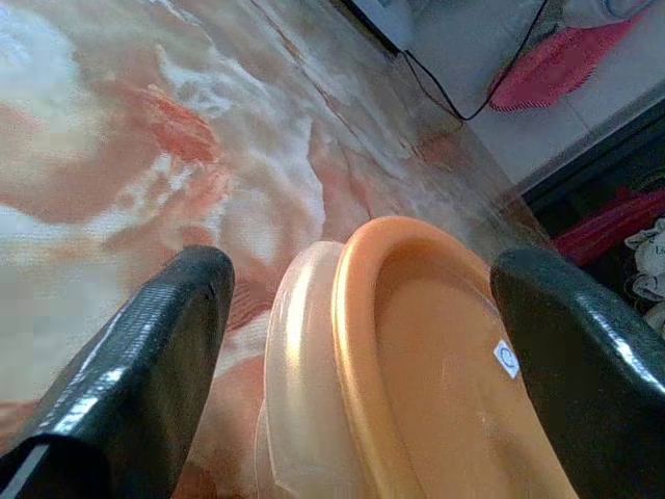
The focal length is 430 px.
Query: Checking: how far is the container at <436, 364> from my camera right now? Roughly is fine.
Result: 14 cm
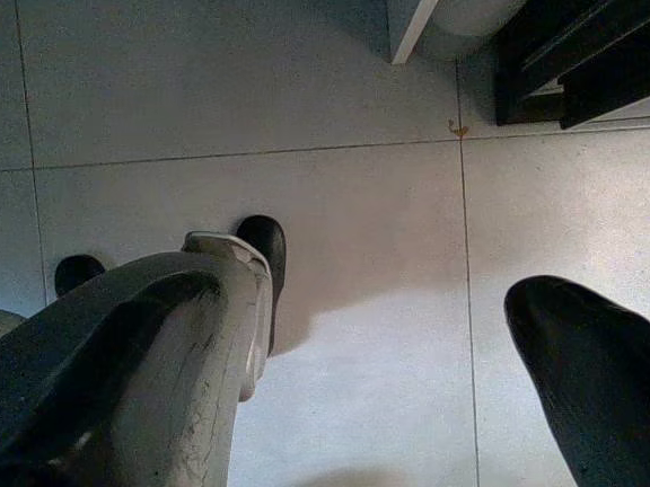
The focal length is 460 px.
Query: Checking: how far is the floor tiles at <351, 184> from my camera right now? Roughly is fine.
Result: 60 cm
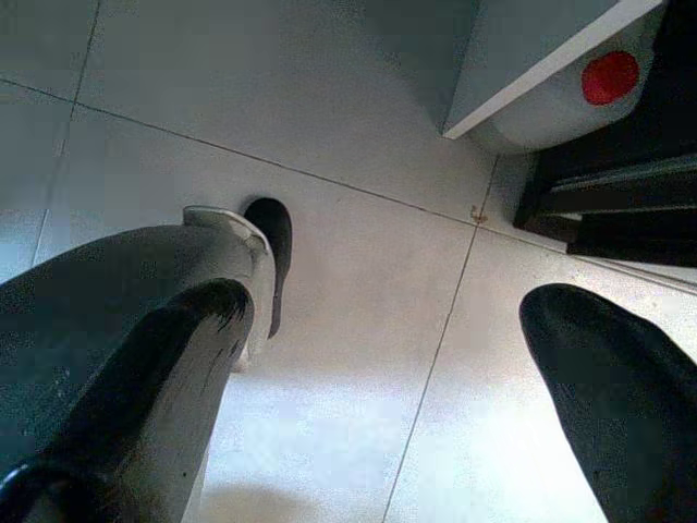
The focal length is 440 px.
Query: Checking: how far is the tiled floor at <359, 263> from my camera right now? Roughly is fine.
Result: 61 cm
